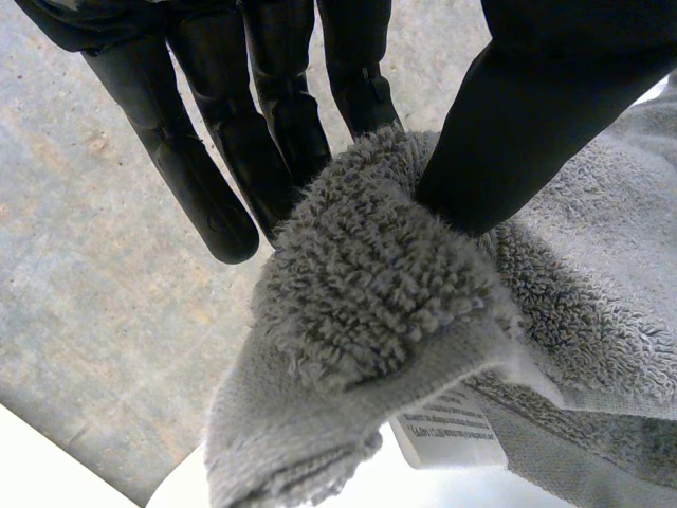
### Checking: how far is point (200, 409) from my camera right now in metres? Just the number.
0.620

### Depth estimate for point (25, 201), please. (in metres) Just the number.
0.521

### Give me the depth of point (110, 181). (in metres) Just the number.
0.547

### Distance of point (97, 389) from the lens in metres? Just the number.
0.573

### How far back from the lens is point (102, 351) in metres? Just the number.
0.569

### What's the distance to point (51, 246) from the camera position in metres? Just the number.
0.535

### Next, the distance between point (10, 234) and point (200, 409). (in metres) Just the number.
0.345

